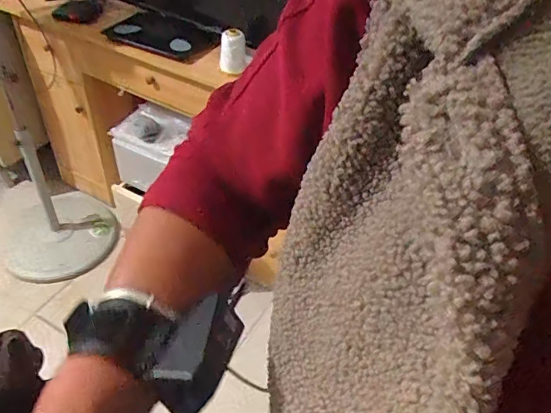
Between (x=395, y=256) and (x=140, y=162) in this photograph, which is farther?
(x=140, y=162)

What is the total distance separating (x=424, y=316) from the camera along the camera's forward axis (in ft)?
0.643

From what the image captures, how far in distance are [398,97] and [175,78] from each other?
105.0cm

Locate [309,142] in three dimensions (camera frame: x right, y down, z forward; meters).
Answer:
(0.023, -0.042, 0.307)

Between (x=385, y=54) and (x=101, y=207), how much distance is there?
1.582m

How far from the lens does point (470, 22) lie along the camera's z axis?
5.76 inches

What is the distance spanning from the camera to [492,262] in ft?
0.428

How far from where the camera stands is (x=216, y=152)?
1.036 feet

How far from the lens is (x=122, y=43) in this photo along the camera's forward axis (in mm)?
1126

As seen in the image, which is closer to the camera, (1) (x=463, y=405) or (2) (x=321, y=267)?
(1) (x=463, y=405)

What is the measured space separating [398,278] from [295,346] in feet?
0.261

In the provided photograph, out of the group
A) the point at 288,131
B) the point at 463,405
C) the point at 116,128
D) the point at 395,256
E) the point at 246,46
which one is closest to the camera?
the point at 463,405

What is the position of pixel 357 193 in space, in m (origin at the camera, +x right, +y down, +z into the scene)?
(0.041, -0.006, 0.235)

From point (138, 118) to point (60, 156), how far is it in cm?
45.6

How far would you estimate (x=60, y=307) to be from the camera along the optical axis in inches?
56.14

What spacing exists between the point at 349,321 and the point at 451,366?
0.088 m

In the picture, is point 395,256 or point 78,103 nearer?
point 395,256

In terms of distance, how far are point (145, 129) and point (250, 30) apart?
391mm

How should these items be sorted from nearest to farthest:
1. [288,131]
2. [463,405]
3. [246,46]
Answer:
[463,405]
[288,131]
[246,46]

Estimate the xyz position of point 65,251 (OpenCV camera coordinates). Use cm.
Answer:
(-67.9, 14.5, 149.7)

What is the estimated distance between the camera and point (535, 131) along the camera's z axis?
0.449 feet

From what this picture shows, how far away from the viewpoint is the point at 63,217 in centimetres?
156.1

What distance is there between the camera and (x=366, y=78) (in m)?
0.212
